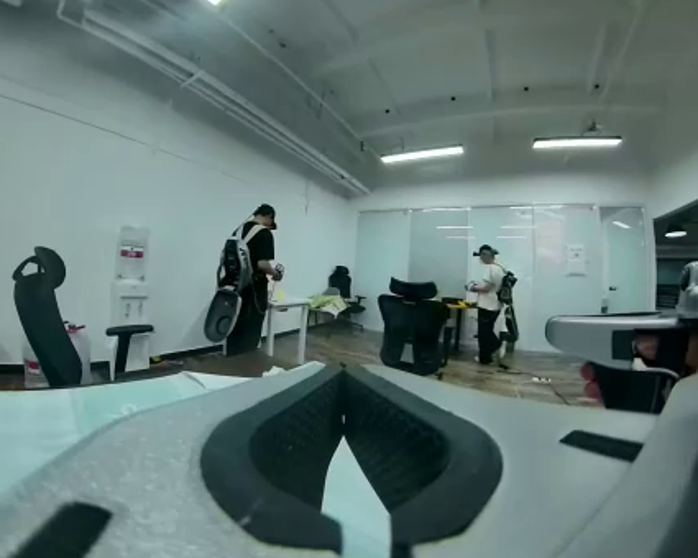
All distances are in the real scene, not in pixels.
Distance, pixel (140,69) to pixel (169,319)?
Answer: I get 2.52 metres.
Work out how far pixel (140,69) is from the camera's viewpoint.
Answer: 1.40 metres or so.
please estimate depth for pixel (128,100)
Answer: Approximately 1.43 metres.
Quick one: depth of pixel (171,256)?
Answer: I'd estimate 2.11 metres.
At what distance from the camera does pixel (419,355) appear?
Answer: Its depth is about 1.85 metres.
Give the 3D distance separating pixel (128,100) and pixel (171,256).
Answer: Estimated: 1.58 metres.
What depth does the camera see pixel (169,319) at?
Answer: The camera is 2.15 metres from pixel (169,319).
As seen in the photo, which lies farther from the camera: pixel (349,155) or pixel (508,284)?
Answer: Pixel (349,155) sits farther back.
